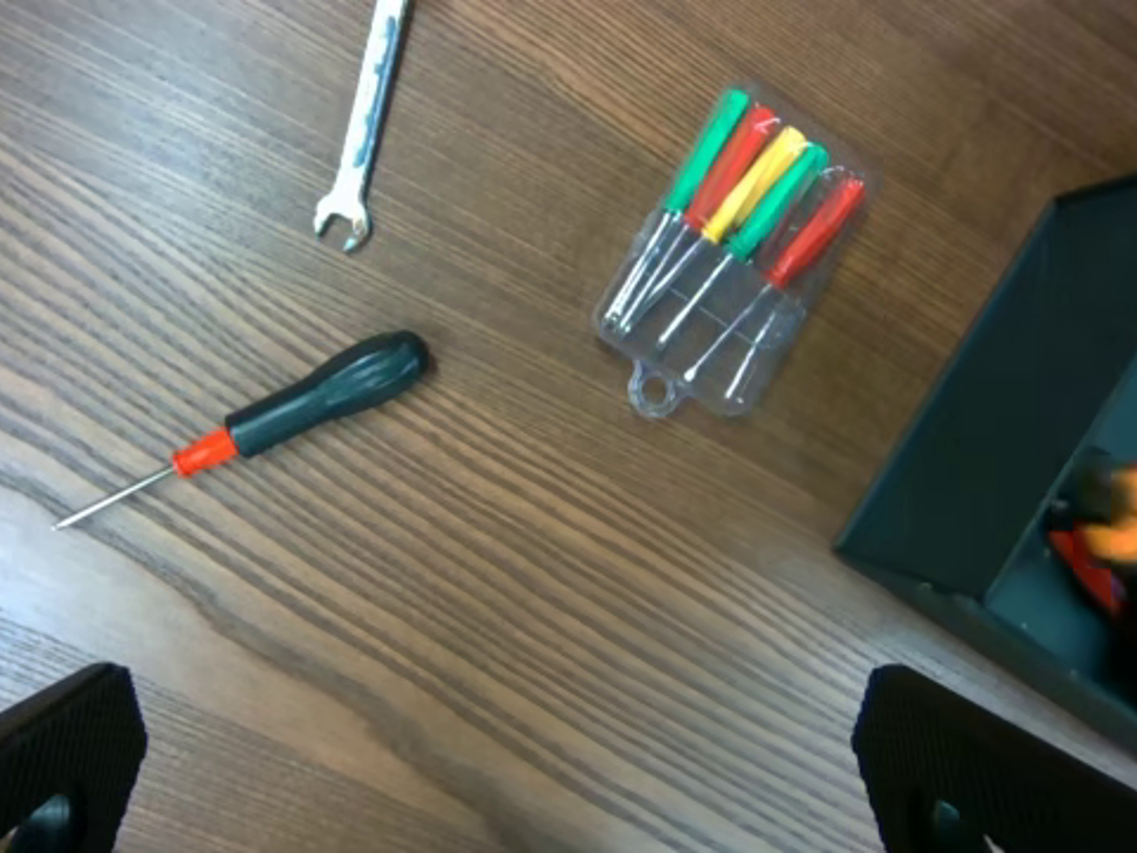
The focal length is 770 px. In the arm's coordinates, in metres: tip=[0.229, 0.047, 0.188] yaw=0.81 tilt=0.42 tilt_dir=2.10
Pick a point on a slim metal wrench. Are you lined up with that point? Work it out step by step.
Slim metal wrench: at (361, 119)
Spot straight below the gripper: (438, 490)
Offset right in the picture ≈ -0.029 m
Offset up in the picture ≈ 0.137 m
Picture right, in the arm's axes = (cos(yaw), sin(yaw)) = (cos(0.81), sin(0.81)) = (0.689, 0.724)
Picture up, in the arm's axes = (-sin(yaw), cos(yaw)) = (-0.724, 0.689)
Move = offset right × picture right + offset up × picture up = -0.029 × (0.689, 0.724) + 0.137 × (-0.724, 0.689) = (-0.119, 0.073) m
Target = tip + move = (0.229, 0.047) + (-0.119, 0.073) = (0.110, 0.120) m
Length of the move = √((-0.119)² + 0.073²) = 0.140 m
Lined up (within 0.02 m)? 0.140 ≥ 0.02, so no
